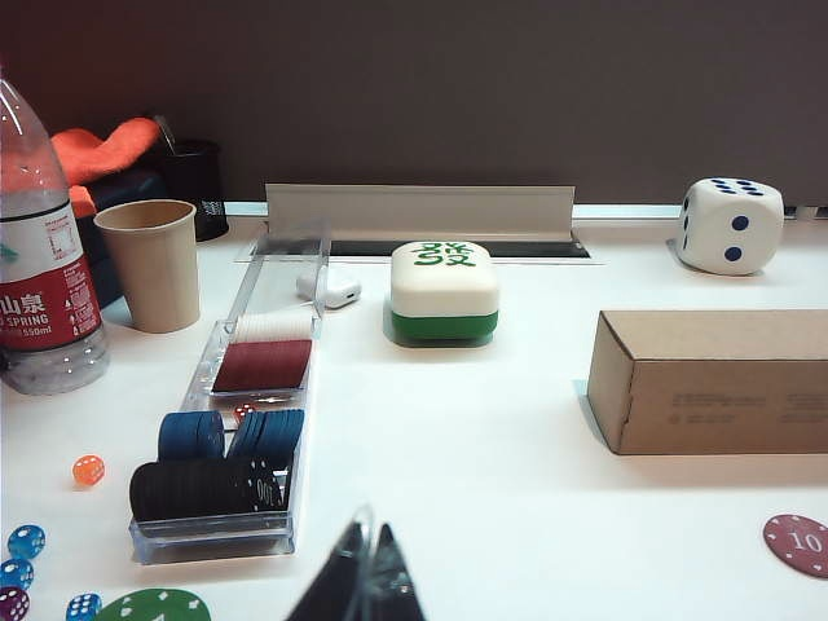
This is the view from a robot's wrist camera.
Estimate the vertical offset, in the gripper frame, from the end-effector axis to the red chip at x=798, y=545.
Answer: The up/down offset of the red chip at x=798, y=545 from the tool axis, in the tool frame, is 168 mm down.
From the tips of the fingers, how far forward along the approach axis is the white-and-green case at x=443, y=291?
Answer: The approach depth from the fingertips to the white-and-green case at x=443, y=291 is about 334 mm.
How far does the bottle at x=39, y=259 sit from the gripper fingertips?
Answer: The gap between the jaw tips and the bottle at x=39, y=259 is about 366 mm.
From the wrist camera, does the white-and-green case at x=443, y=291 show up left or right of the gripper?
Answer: In this image, the white-and-green case at x=443, y=291 sits on the gripper's right.
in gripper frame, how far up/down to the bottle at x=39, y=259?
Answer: The TCP, moving up or down in the end effector's frame to center on the bottle at x=39, y=259, needs to go 71 mm down.
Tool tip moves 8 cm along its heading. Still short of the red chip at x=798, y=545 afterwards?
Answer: yes
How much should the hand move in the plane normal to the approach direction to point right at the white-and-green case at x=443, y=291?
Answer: To center the white-and-green case at x=443, y=291 on the tool axis, the gripper moves 20 mm right and 124 mm down.
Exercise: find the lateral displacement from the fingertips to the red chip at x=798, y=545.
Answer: With respect to the gripper tips, the lateral displacement of the red chip at x=798, y=545 is 197 mm right.
